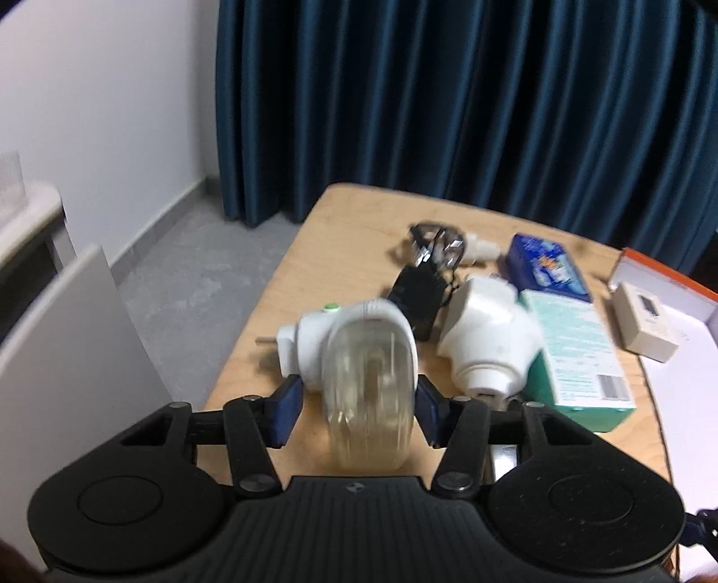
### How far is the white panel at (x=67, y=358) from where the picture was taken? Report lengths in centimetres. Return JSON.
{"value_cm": 17.7}

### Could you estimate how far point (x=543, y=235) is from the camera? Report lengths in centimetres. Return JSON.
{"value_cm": 30.4}

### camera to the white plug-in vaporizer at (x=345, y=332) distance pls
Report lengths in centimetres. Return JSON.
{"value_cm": 12.9}

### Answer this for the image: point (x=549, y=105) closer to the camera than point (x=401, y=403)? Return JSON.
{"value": false}

